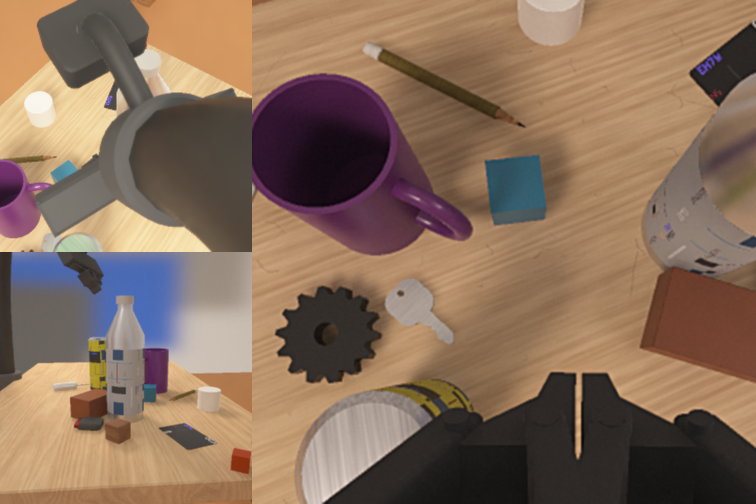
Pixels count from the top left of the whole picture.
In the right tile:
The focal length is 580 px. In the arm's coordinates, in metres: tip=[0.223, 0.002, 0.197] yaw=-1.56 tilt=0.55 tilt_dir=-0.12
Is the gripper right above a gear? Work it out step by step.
Gear: at (313, 326)
Going straight down, the gripper lands at: (546, 377)
Gap right in the image ~ -0.134 m
Gap up in the image ~ 0.026 m
Image right, in the arm's axes = (cos(yaw), sin(yaw)) = (cos(-1.56), sin(-1.56)) = (0.011, -1.000)
Image up, in the arm's axes = (-sin(yaw), cos(yaw)) = (1.000, 0.011)
Move = gap right * image right + gap up * image up = -0.134 * (0.011, -1.000) + 0.026 * (1.000, 0.011) = (0.025, 0.134) m
New position = tip + move = (0.223, 0.002) + (0.025, 0.134) = (0.248, 0.136) m
Length of the move = sqrt(0.025**2 + 0.134**2) = 0.136 m
Lined up (within 0.02 m)? 0.136 >= 0.02, so no
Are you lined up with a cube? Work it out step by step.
Cube: at (515, 190)
Going straight down, the gripper lands at: (546, 377)
Gap right in the image ~ -0.022 m
Gap up in the image ~ 0.106 m
Image right, in the arm's axes = (cos(yaw), sin(yaw)) = (cos(-1.56), sin(-1.56)) = (0.011, -1.000)
Image up, in the arm's axes = (-sin(yaw), cos(yaw)) = (1.000, 0.011)
Move = gap right * image right + gap up * image up = -0.022 * (0.011, -1.000) + 0.106 * (1.000, 0.011) = (0.106, 0.023) m
New position = tip + move = (0.223, 0.002) + (0.106, 0.023) = (0.329, 0.025) m
Length of the move = sqrt(0.106**2 + 0.023**2) = 0.108 m
Lined up (within 0.02 m)? 0.108 >= 0.02, so no
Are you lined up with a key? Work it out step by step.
Key: at (416, 307)
Going straight down, the gripper lands at: (546, 377)
Gap right in the image ~ -0.080 m
Gap up in the image ~ 0.039 m
Image right, in the arm's axes = (cos(yaw), sin(yaw)) = (cos(-1.56), sin(-1.56)) = (0.011, -1.000)
Image up, in the arm's axes = (-sin(yaw), cos(yaw)) = (1.000, 0.011)
Move = gap right * image right + gap up * image up = -0.080 * (0.011, -1.000) + 0.039 * (1.000, 0.011) = (0.038, 0.080) m
New position = tip + move = (0.223, 0.002) + (0.038, 0.080) = (0.261, 0.082) m
Length of the move = sqrt(0.038**2 + 0.080**2) = 0.089 m
Lined up (within 0.02 m)? 0.089 >= 0.02, so no
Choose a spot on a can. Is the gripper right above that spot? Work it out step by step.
Can: at (366, 432)
Going straight down, the gripper lands at: (546, 377)
Gap right in the image ~ -0.069 m
Gap up in the image ~ -0.016 m
Image right, in the arm's axes = (cos(yaw), sin(yaw)) = (cos(-1.56), sin(-1.56)) = (0.011, -1.000)
Image up, in the arm's axes = (-sin(yaw), cos(yaw)) = (1.000, 0.011)
Move = gap right * image right + gap up * image up = -0.069 * (0.011, -1.000) + (-0.016) * (1.000, 0.011) = (-0.017, 0.069) m
New position = tip + move = (0.223, 0.002) + (-0.017, 0.069) = (0.206, 0.071) m
Length of the move = sqrt((-0.017)**2 + 0.069**2) = 0.071 m
Lined up (within 0.02 m)? 0.071 >= 0.02, so no
